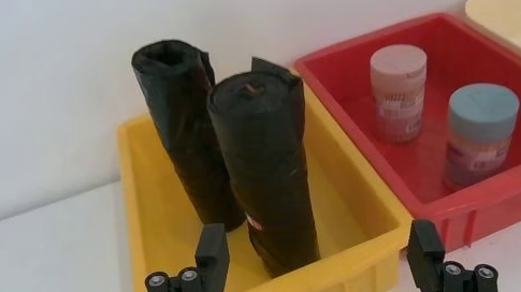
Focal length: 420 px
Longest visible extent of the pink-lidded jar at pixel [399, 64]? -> 9.3 cm
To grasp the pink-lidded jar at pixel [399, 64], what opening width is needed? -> 4.7 cm
